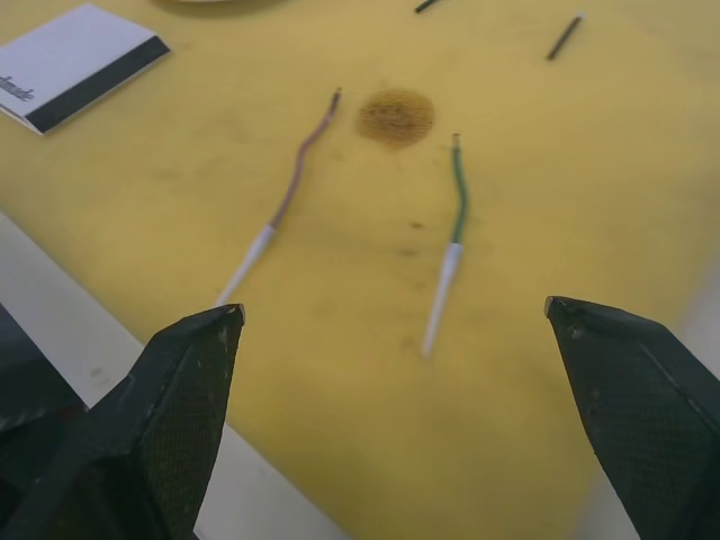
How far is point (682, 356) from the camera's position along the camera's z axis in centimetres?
6.8

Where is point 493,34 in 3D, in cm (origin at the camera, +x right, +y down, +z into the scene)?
(7.6, -13.5, 24.7)

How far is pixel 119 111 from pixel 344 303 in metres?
0.16

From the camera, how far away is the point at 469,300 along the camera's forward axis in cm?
16.9

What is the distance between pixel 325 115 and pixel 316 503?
0.17 m

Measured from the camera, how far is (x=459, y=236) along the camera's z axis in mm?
182

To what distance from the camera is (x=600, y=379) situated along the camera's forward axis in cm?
8.0

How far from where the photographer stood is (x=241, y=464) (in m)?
0.14

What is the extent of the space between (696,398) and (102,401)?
0.276 feet

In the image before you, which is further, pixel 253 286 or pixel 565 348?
pixel 253 286

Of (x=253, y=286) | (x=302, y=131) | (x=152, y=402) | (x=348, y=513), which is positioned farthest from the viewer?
(x=302, y=131)

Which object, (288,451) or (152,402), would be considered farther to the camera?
(288,451)

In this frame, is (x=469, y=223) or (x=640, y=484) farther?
(x=469, y=223)

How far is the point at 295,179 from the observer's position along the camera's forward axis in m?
0.20

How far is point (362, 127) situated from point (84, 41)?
0.18 metres

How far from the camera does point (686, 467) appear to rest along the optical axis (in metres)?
0.06

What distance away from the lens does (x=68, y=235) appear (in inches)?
7.58

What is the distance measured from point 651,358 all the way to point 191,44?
27.7 centimetres

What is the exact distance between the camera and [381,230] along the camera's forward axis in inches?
7.33

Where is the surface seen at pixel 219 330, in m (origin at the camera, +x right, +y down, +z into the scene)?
(-0.028, 0.012, 0.089)

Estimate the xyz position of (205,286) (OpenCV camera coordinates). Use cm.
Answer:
(-6.2, 0.6, 17.7)

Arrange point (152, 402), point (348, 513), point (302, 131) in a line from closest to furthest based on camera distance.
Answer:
1. point (152, 402)
2. point (348, 513)
3. point (302, 131)

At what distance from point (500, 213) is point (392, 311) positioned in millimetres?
65
